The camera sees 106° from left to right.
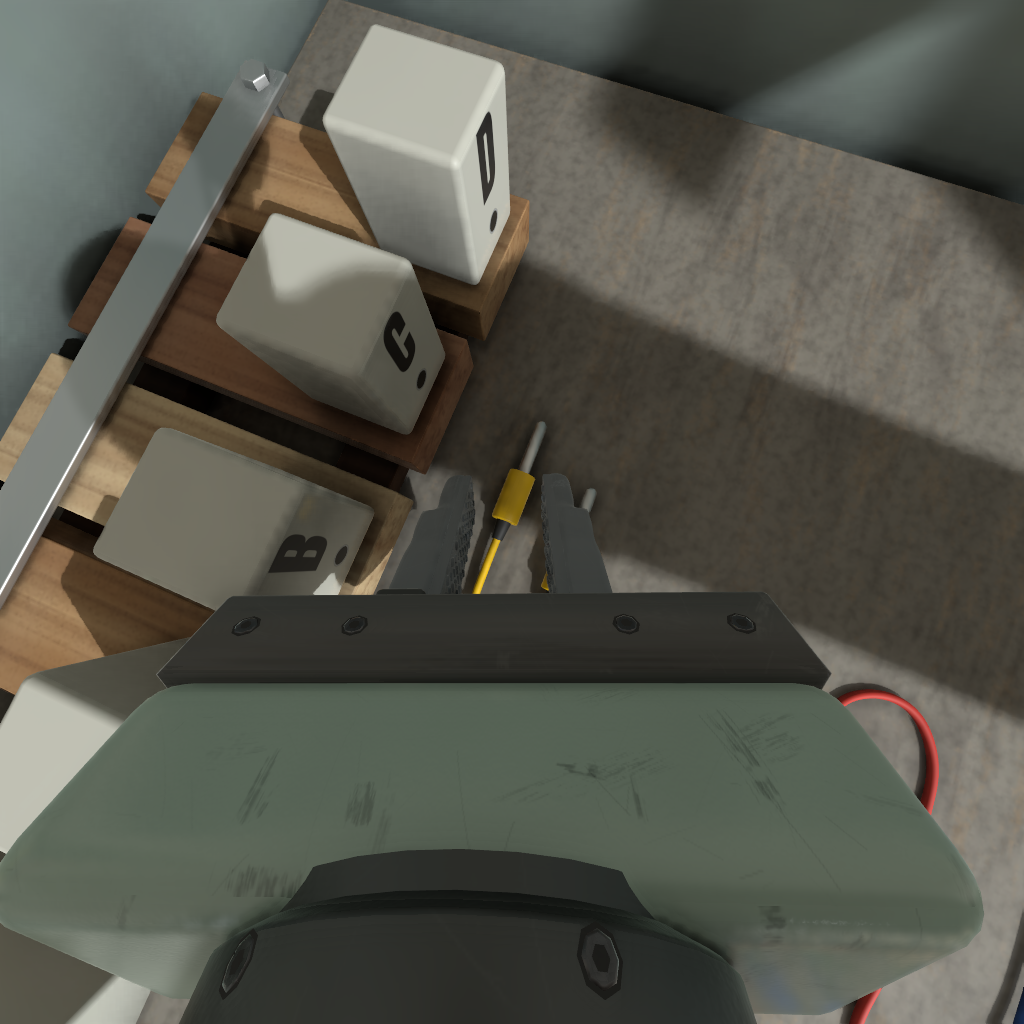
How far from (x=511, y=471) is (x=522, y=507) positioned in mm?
19

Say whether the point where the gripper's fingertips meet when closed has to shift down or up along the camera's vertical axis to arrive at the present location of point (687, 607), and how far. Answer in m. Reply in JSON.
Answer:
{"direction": "down", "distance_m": 0.026}

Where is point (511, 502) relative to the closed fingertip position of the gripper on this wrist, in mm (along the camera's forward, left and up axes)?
(25, -2, -3)

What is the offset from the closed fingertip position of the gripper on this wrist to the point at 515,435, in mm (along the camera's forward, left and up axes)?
(44, -4, 34)

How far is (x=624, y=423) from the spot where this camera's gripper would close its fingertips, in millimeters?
86

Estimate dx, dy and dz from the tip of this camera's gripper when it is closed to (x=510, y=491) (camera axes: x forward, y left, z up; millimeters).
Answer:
(26, -1, 3)

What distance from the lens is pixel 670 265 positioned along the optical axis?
0.217 meters

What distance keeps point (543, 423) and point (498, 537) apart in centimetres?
6.3

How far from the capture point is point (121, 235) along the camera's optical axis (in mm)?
185

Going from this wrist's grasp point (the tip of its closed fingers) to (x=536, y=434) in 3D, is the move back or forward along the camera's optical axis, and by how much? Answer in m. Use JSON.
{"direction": "forward", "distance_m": 0.033}

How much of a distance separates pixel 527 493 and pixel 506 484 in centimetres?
1.2

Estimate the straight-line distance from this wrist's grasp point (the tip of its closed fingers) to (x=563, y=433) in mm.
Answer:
63

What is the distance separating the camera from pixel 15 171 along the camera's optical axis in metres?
0.160

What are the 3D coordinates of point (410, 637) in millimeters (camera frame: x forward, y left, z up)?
(69, 18, -23)

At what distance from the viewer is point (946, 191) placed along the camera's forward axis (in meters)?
0.218

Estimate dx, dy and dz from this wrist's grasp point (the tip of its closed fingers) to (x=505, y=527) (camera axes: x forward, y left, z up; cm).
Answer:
(2.8, 0.1, -1.5)

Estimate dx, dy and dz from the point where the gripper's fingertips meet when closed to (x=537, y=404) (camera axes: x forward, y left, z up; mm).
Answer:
(45, -16, 52)

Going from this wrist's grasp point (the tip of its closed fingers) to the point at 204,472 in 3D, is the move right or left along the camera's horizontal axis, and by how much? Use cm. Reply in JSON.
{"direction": "left", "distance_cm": 8.6}

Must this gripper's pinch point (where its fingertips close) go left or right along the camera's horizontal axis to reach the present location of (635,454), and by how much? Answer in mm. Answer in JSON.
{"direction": "right", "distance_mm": 68}

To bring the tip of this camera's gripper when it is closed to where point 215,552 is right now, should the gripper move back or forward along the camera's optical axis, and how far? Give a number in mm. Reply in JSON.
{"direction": "back", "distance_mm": 57}
